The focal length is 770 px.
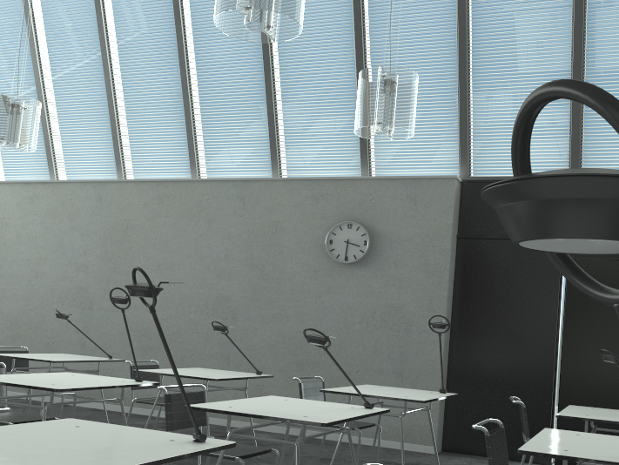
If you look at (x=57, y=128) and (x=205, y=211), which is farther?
(x=57, y=128)

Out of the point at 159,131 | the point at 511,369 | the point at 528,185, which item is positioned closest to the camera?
the point at 528,185

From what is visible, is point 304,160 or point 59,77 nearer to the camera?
point 304,160

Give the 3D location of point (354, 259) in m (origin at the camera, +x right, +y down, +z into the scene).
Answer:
(0.43, 0.25, 7.33)

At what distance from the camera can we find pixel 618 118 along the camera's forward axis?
1.28ft

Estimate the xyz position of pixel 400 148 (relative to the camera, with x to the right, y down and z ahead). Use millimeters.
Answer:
(881, -815, 7561)

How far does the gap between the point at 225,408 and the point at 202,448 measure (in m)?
1.11

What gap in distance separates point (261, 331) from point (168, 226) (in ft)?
5.26

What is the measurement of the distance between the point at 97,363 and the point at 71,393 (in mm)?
3891

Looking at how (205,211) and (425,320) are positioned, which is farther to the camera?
(205,211)

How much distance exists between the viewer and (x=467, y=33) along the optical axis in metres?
7.12

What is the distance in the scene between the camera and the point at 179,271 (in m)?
8.15

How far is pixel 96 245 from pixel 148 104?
168 centimetres

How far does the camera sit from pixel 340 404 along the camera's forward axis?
4.06m

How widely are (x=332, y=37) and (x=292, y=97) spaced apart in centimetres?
70

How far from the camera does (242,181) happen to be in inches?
316

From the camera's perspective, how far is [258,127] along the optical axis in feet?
26.7

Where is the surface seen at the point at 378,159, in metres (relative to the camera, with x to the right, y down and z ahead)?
(0.68, -0.72, 7.67)

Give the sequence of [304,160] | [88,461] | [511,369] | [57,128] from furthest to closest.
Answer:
[57,128] → [304,160] → [511,369] → [88,461]

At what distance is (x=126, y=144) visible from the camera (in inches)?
348

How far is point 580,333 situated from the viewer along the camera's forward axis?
651 cm

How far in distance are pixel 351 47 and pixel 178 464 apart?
14.0 ft

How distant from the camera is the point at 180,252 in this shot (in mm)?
8181
